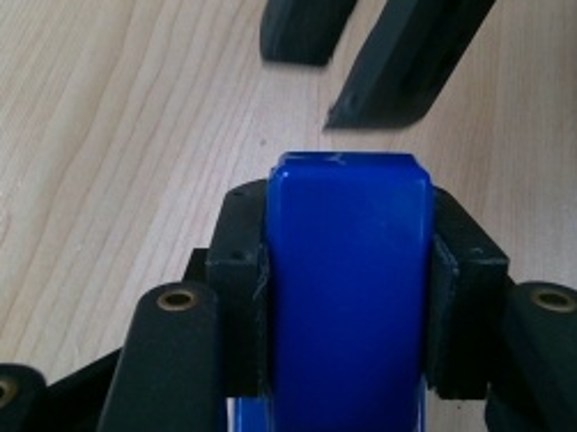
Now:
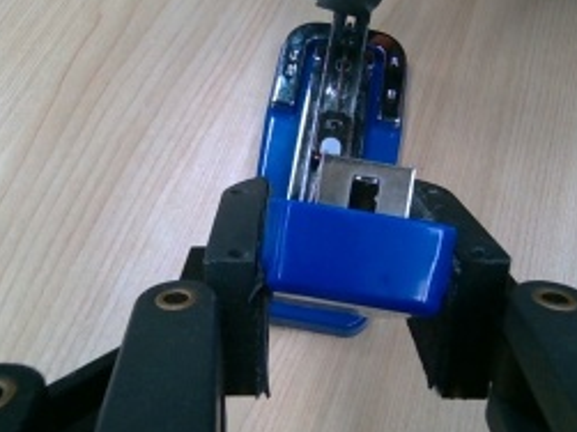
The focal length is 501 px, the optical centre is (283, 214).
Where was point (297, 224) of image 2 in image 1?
moved
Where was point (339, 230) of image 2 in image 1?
moved
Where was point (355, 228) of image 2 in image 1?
moved
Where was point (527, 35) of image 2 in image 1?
[570, 165]
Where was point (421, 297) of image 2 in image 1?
moved
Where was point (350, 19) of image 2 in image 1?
moved
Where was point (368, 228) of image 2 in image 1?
moved
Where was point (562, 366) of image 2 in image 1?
on the gripper
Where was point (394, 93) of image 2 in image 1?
hidden
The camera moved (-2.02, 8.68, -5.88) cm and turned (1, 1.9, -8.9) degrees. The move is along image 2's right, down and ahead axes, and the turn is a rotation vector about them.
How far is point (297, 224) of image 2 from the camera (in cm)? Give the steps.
Match in image 1: it moved, so can't triangulate
Estimated depth ≈ 7.5 cm
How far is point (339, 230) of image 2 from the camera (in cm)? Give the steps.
Match in image 1: it moved, so can't triangulate
Estimated depth ≈ 7.5 cm
